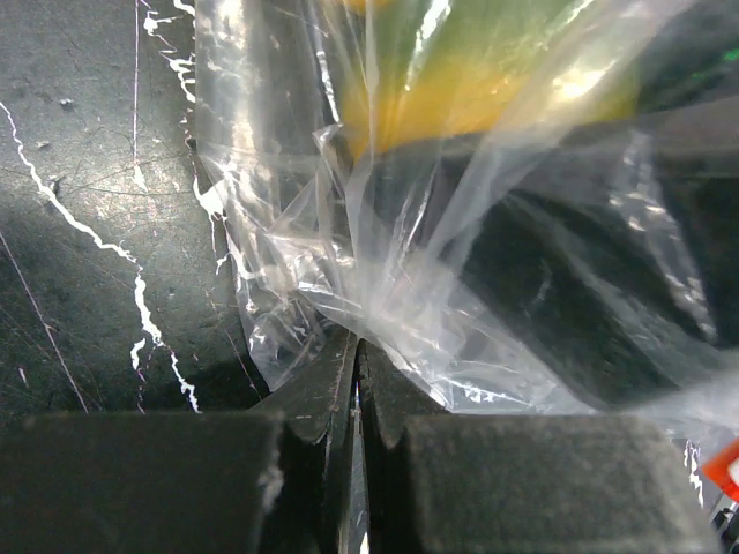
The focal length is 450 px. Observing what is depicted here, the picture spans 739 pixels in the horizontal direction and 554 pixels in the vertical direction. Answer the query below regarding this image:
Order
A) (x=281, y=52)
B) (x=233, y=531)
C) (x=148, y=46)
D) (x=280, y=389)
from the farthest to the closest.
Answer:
(x=281, y=52) → (x=148, y=46) → (x=280, y=389) → (x=233, y=531)

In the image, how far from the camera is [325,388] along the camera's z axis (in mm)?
91

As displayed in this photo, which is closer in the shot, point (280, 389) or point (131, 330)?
point (280, 389)

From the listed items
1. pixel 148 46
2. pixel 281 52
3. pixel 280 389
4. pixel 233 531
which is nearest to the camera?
pixel 233 531

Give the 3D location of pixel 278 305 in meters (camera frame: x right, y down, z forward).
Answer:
(-0.025, 0.008, 0.138)

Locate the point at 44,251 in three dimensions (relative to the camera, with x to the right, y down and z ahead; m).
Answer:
(-0.073, -0.007, 0.103)

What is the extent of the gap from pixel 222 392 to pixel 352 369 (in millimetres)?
41

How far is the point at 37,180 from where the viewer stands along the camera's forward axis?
102 mm

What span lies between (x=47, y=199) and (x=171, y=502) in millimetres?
101

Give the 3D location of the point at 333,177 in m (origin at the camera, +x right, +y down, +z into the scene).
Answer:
(-0.009, -0.033, 0.146)

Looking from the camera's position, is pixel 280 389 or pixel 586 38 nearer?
pixel 280 389

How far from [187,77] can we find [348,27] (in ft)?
0.18

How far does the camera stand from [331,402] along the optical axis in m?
0.08

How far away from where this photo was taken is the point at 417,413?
7.9 centimetres

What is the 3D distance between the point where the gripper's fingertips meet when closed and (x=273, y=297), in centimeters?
3.1

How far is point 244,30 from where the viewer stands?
0.13m

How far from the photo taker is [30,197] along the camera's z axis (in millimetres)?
101

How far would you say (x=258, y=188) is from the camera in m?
0.13

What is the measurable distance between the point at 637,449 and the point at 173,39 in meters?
0.13

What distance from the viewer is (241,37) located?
0.416 ft

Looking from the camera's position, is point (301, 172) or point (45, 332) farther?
point (301, 172)

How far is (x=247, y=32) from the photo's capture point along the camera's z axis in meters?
0.13

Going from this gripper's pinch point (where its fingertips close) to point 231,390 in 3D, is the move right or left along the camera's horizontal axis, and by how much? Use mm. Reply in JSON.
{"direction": "left", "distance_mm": 36}

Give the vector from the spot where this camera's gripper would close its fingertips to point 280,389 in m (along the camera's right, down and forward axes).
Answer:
(-0.015, 0.003, -0.058)

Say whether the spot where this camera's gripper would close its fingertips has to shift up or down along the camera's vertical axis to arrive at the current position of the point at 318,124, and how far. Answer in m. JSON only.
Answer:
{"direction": "up", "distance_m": 0.068}

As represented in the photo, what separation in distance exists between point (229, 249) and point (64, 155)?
0.04m

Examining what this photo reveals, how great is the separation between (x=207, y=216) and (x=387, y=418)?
3.10 inches
